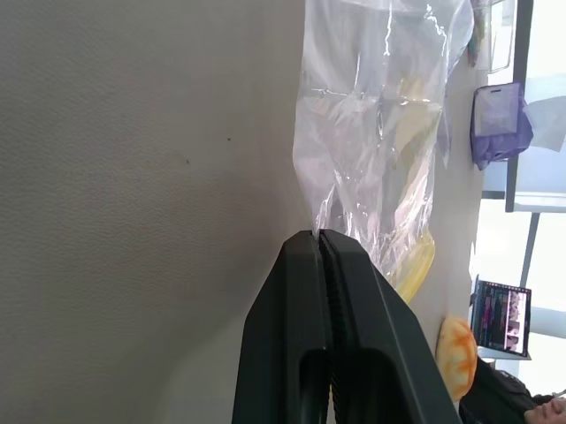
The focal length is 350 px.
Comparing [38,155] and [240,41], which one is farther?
[240,41]

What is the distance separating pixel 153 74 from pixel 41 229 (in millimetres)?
39

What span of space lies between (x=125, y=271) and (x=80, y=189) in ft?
0.06

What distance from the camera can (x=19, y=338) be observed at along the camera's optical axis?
60 millimetres

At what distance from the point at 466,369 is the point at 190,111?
16.26 inches

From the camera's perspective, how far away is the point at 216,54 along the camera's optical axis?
88 millimetres

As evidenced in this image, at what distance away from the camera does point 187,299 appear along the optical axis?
0.09 m

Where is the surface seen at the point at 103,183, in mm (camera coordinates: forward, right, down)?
(69, -35, -7)

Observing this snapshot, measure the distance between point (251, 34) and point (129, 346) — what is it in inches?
3.40

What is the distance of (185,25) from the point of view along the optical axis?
81mm

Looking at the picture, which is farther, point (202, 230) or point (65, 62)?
point (202, 230)

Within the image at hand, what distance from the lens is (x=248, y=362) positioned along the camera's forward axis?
0.06 meters

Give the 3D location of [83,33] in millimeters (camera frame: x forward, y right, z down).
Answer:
(64, -37, -34)

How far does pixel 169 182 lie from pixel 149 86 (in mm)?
21

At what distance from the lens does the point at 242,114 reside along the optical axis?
0.315 feet

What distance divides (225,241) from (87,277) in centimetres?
3.4

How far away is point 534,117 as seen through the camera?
527mm

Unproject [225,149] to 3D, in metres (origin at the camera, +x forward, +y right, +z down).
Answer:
(0.092, -0.015, -0.018)

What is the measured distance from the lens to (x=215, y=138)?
0.294 feet

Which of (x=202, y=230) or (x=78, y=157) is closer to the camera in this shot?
(x=78, y=157)

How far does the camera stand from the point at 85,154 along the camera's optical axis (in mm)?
66
